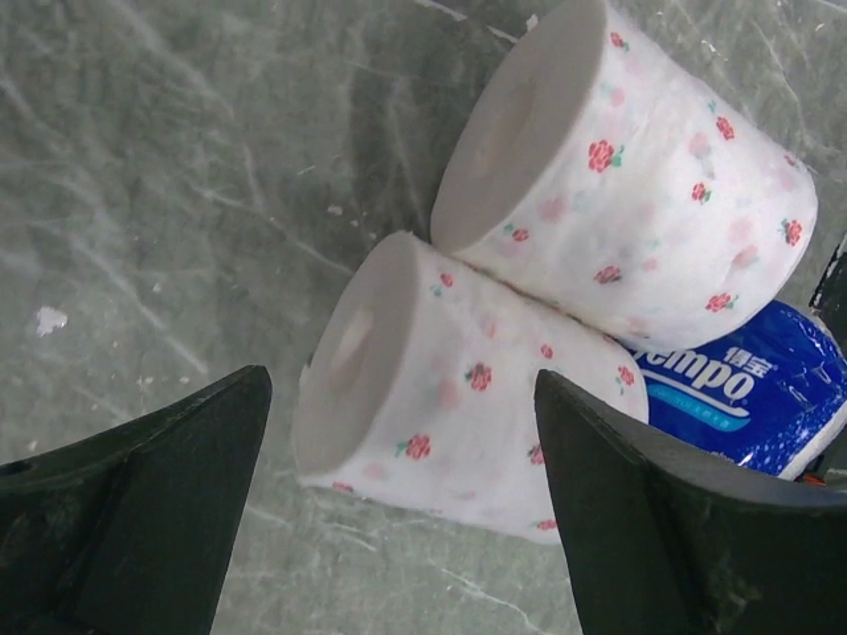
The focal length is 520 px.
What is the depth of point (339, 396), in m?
0.186
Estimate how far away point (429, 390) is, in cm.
16.9
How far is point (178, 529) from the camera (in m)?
0.097
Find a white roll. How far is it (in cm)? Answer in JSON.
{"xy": [606, 185], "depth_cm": 16.8}
